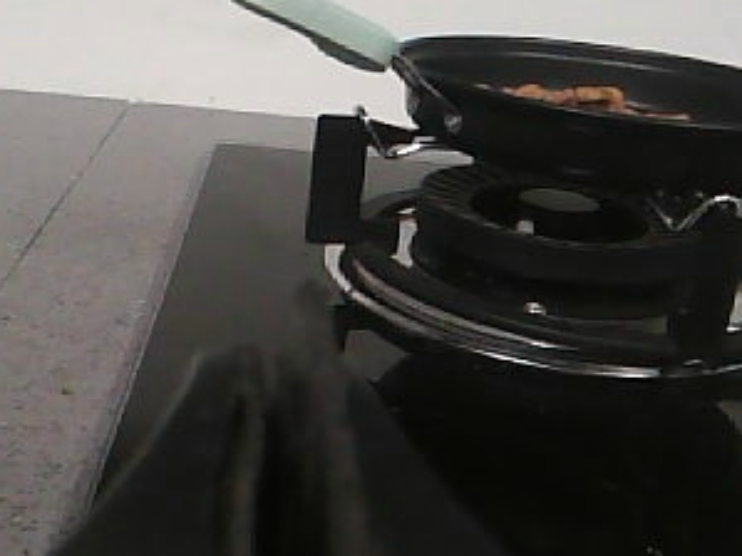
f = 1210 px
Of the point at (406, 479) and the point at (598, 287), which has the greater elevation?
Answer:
Of the point at (406, 479) and the point at (598, 287), the point at (406, 479) is higher.
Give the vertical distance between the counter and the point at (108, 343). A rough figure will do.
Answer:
Measured up from the counter, the point at (108, 343) is at 0 cm.
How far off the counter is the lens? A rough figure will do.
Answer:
The camera is 17 cm above the counter.
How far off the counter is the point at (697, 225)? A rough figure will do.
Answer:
The point at (697, 225) is 6 cm above the counter.
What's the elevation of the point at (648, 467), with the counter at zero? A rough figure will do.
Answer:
Relative to the counter, the height of the point at (648, 467) is 0 cm.
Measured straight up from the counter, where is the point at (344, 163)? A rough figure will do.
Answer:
Relative to the counter, the height of the point at (344, 163) is 5 cm.
